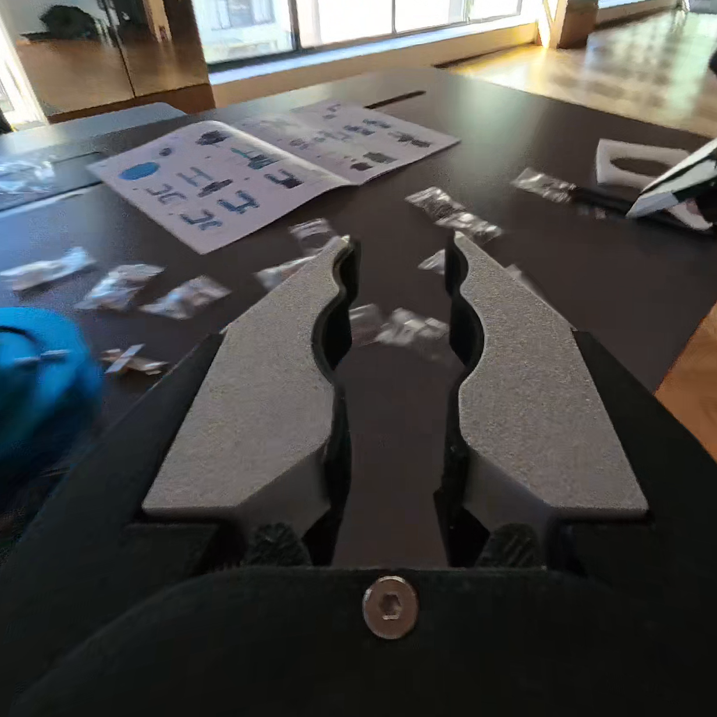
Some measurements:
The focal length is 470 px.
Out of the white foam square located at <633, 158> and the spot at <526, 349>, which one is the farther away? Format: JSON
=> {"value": "white foam square located at <633, 158>"}
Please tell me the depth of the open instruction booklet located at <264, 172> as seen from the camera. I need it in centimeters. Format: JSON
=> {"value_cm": 55.1}
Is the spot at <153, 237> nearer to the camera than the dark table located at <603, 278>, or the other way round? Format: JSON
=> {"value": "dark table located at <603, 278>"}
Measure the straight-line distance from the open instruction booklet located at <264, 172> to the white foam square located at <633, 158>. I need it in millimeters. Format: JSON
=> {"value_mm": 497}
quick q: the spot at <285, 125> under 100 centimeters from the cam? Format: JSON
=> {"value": true}
